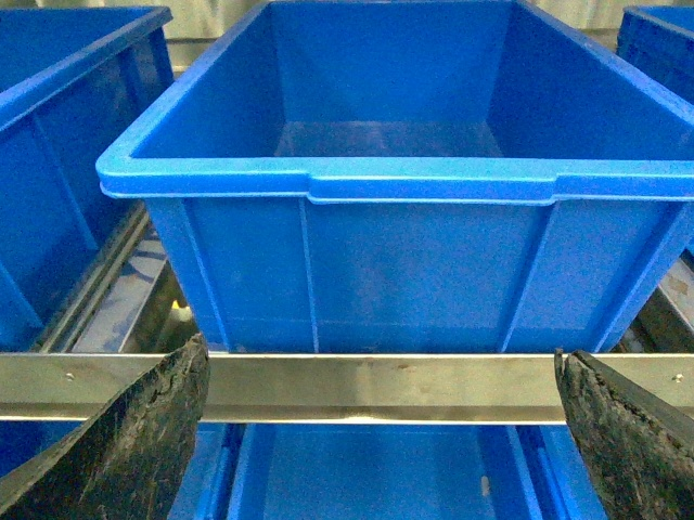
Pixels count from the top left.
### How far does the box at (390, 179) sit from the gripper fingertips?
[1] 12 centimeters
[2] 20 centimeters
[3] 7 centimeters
1

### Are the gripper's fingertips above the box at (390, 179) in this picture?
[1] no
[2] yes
1

